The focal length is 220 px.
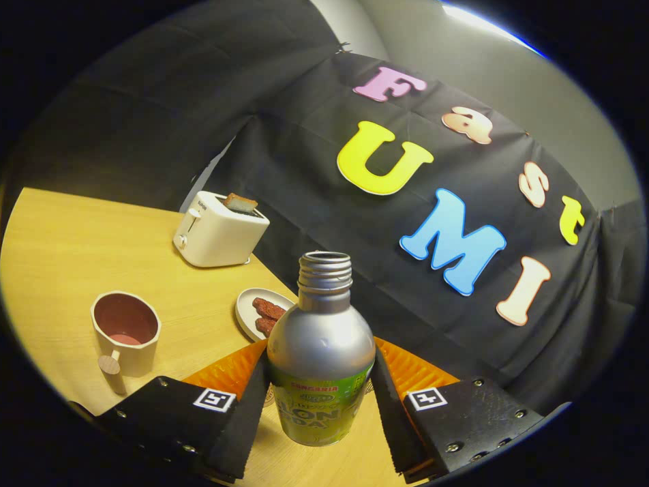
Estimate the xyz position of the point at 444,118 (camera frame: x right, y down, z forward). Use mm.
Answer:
(502, -615, 701)

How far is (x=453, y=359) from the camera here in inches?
23.09

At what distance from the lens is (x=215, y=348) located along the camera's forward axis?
27.9 cm

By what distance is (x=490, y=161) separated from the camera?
639mm

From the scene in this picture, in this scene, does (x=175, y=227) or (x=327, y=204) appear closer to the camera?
(x=175, y=227)

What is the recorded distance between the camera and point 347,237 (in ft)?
2.42

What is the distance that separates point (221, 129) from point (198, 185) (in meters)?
0.34

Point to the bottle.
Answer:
(320, 360)

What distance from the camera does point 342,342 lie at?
0.10 m

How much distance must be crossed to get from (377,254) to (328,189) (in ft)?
1.02

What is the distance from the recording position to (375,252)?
0.71 metres

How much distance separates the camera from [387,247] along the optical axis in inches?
27.65

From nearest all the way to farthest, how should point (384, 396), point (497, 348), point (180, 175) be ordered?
point (384, 396) → point (497, 348) → point (180, 175)

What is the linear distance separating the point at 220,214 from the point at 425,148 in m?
0.74

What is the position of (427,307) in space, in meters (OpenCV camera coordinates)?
(0.334, 0.237, 0.645)

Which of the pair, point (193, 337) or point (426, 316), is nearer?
point (193, 337)

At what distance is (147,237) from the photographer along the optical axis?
0.43 meters

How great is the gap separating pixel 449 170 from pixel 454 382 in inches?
32.09
